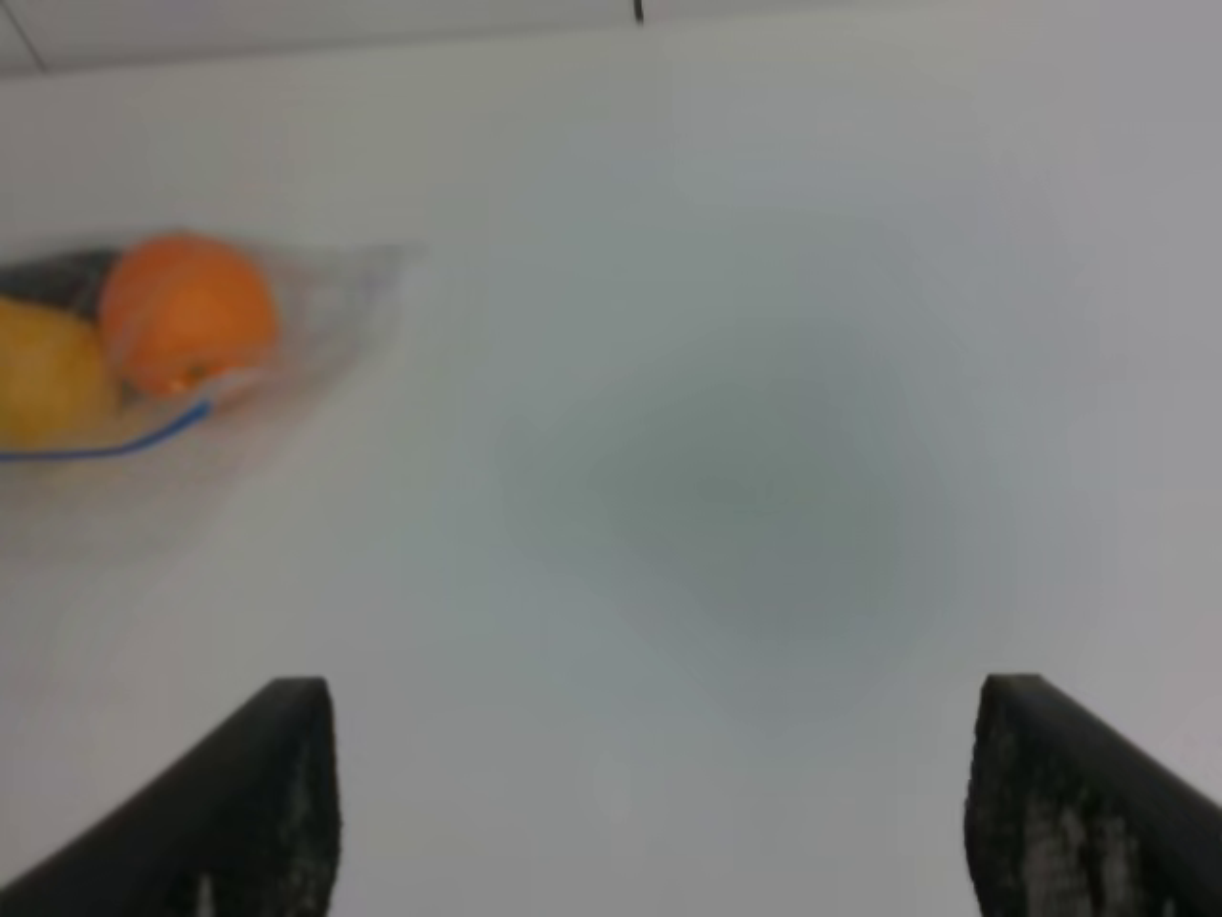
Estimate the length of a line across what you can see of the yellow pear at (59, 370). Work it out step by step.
Actual span ≈ 5.9 cm
Edges: (59, 312), (59, 442)
Span in pixels = 442 - 312 = 130 px
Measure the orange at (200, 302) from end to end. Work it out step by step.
Actual span ≈ 7.3 cm
Edges: (104, 338), (264, 280)
Span in pixels = √((264 - 104)² + (338 - 280)²) = 170 px
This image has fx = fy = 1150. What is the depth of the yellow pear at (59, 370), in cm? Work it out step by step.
Depth = focal length × actual span / span in pixels = 1150 × 5.9 / 130 = 52.2 cm
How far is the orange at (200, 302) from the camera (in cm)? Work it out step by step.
Depth = focal length × actual span / span in pixels = 1150 × 7.3 / 170 = 49.4 cm
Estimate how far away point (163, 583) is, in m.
0.50
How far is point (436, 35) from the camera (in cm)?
70.6
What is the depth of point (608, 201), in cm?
60.5
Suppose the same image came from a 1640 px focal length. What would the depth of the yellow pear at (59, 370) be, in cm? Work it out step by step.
Depth = focal length × actual span / span in pixels = 1640 × 5.9 / 130 = 74.4 cm
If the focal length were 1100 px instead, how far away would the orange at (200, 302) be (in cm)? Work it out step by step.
Depth = focal length × actual span / span in pixels = 1100 × 7.3 / 170 = 47.2 cm
